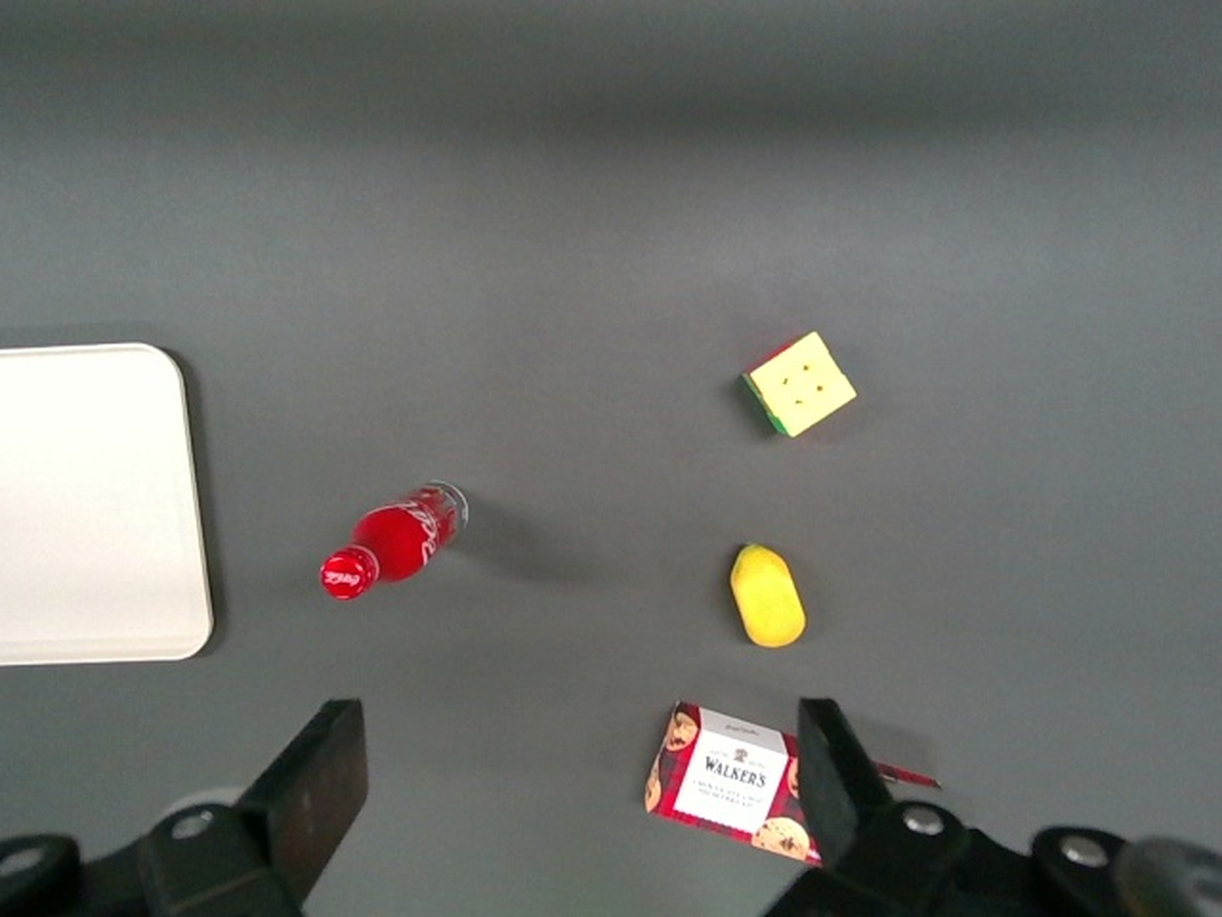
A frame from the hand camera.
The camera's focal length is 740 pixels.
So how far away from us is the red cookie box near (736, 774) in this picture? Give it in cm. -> 58.7 cm
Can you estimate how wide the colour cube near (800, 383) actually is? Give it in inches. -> 2.4 in
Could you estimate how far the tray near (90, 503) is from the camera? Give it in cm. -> 61.5 cm
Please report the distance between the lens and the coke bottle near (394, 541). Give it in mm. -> 472 mm
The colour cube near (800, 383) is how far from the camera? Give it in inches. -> 20.9 in
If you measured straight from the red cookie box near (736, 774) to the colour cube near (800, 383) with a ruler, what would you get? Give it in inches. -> 12.4 in
